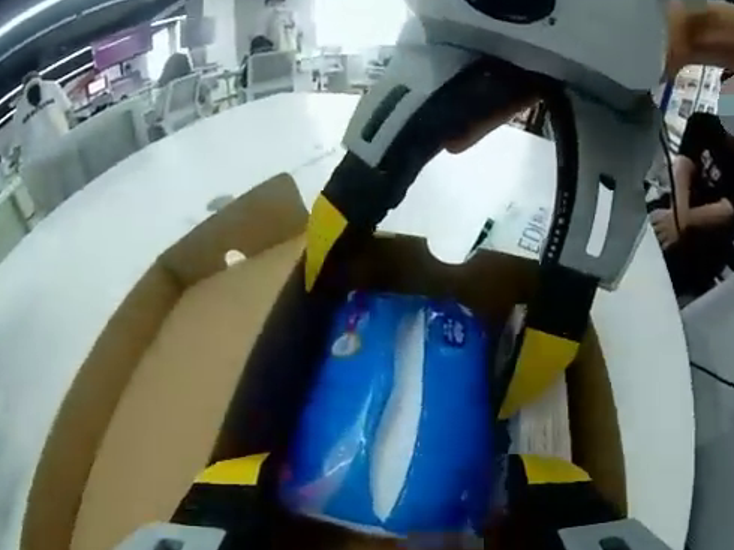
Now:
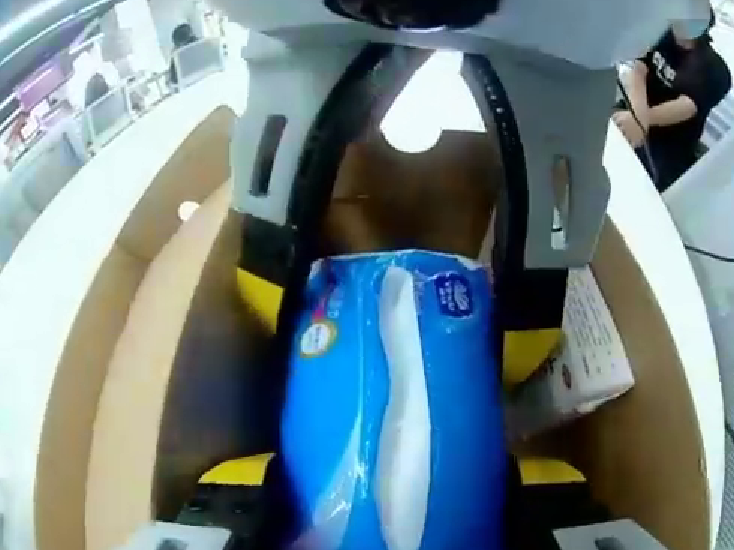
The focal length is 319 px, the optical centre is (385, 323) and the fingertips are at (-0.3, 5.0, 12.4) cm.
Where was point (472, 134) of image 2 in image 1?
[502, 251]
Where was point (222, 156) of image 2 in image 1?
[278, 220]
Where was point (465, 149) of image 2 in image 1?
[492, 265]
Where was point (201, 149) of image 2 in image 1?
[259, 205]
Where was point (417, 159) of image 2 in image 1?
[447, 268]
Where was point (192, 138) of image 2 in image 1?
[253, 193]
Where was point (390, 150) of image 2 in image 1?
[428, 257]
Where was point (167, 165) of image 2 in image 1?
[223, 210]
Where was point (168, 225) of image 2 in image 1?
[212, 263]
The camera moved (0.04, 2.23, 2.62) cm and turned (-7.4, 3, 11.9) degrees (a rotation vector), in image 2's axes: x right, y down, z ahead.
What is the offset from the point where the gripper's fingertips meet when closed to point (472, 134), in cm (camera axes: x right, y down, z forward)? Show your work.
In image 1: (502, 251)
Lens distortion: too large to triangulate
Estimated depth ≈ 13.7 cm
Right of the camera ≈ 4.4 cm
Down from the camera ≈ -9.6 cm
Offset = (right, down, depth) - fingertips = (4.4, -9.6, 13.7) - (-0.3, 5.0, 12.4) = (4.7, -14.6, 1.3) cm
If I closed now, would that point be between the fingertips? no
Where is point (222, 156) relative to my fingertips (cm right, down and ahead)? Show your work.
In image 1: (278, 220)
Lens distortion: too large to triangulate
Estimated depth ≈ 14.6 cm
Right of the camera ≈ -9.3 cm
Down from the camera ≈ -9.5 cm
Offset = (right, down, depth) - fingertips = (-9.3, -9.5, 14.6) - (-0.3, 5.0, 12.4) = (-9.0, -14.5, 2.2) cm
If I closed now, would that point be between the fingertips? no
